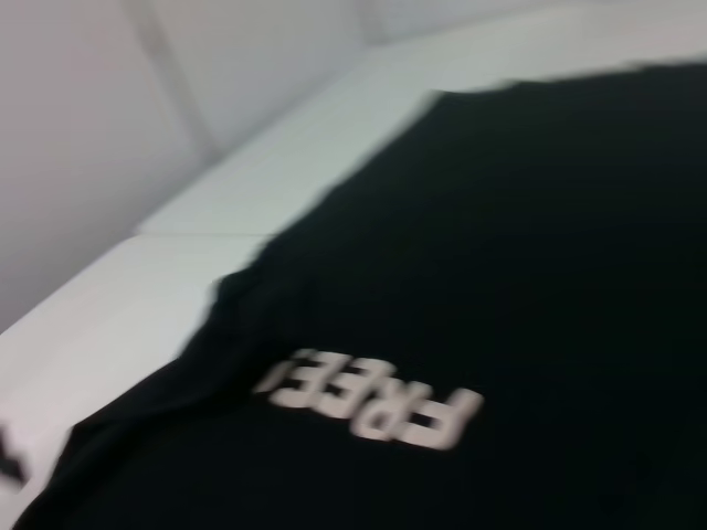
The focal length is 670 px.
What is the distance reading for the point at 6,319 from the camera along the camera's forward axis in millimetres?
880

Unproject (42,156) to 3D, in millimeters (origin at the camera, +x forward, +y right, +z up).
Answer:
(883, -416, 145)

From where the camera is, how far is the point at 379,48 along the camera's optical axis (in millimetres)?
1223

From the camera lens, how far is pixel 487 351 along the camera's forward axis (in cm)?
42.0

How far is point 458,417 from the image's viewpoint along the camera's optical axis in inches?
15.09

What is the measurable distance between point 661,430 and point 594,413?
3.3 cm

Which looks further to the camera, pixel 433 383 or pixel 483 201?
pixel 483 201

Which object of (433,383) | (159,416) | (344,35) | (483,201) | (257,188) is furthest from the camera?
(344,35)

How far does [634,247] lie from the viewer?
0.44 meters

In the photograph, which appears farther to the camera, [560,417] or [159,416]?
[159,416]

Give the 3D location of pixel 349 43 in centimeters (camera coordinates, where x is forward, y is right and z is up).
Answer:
(122.4, -2.0, 40.7)

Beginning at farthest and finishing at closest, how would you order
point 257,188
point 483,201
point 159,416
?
1. point 257,188
2. point 483,201
3. point 159,416

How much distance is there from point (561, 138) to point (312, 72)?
0.65 m

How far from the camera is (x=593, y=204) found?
1.664 feet

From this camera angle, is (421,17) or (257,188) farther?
(421,17)

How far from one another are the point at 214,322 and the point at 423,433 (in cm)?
25.6

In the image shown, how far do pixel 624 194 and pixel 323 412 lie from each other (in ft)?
0.90

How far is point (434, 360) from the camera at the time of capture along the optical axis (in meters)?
0.43

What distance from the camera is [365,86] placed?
1050 millimetres

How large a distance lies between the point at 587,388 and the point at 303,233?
37.8cm

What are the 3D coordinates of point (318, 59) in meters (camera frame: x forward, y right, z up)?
(1.180, -0.074, 0.366)

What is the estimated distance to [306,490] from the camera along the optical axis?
0.39 meters

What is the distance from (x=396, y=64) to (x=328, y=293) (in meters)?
0.63
